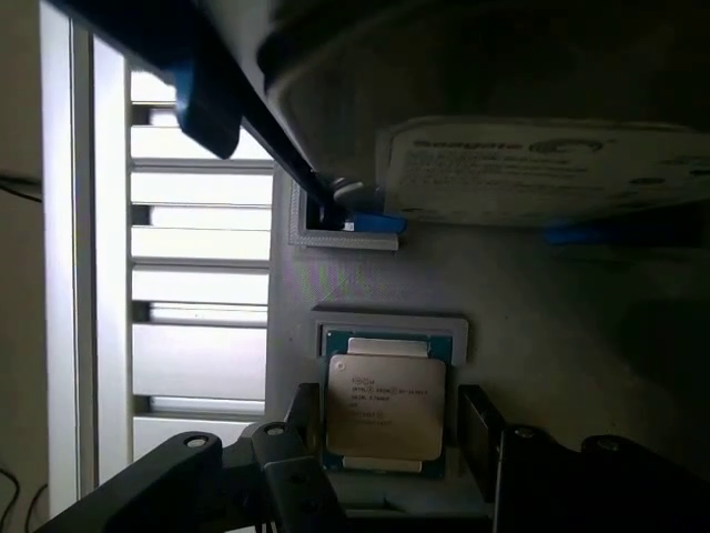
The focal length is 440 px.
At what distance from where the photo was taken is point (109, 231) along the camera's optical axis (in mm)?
178

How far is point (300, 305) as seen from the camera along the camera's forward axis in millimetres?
168

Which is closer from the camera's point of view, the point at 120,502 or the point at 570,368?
the point at 120,502

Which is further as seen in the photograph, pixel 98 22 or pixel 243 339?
pixel 243 339

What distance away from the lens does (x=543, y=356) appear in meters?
0.166

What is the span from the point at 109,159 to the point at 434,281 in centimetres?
13.9

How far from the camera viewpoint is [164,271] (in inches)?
7.00

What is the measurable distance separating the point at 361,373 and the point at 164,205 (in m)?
0.104

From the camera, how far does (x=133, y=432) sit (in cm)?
18.3

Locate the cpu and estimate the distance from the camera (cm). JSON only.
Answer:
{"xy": [384, 405], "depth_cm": 15.5}

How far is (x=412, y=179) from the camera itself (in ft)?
0.261

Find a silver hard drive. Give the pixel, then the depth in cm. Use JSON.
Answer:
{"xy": [531, 167], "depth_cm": 6.5}

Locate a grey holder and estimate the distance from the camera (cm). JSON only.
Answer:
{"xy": [389, 329], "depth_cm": 15.8}

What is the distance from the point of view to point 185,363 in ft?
0.589

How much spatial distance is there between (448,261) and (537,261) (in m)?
0.033

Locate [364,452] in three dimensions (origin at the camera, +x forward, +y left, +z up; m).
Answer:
(0.156, -0.004, -0.065)

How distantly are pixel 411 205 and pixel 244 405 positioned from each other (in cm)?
11.4

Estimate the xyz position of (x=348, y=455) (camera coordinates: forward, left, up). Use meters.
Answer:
(0.157, 0.002, -0.066)

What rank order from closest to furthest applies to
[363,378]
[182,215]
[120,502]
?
1. [120,502]
2. [363,378]
3. [182,215]

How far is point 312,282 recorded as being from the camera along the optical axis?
0.168 meters

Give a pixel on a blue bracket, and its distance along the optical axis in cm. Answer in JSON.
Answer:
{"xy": [366, 221], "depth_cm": 15.1}
